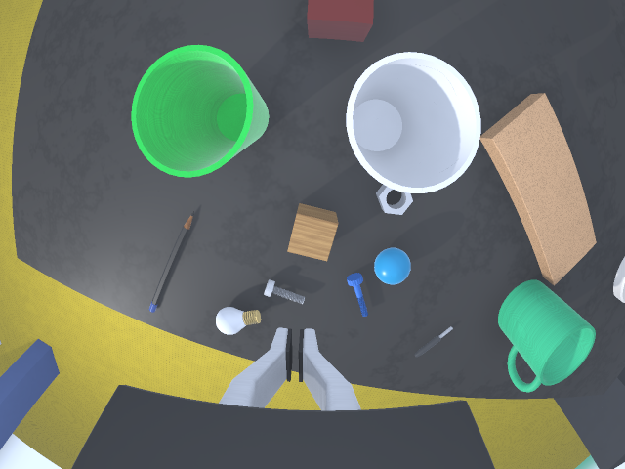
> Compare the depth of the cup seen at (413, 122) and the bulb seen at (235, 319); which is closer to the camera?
The cup is nearer.
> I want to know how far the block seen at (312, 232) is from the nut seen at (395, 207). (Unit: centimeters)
7.4 cm
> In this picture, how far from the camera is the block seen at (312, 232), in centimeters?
Roughly 22.7 cm.
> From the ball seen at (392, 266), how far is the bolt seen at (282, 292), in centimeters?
10.2 cm or so.
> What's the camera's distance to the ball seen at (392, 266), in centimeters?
I'd say 23.8 cm.
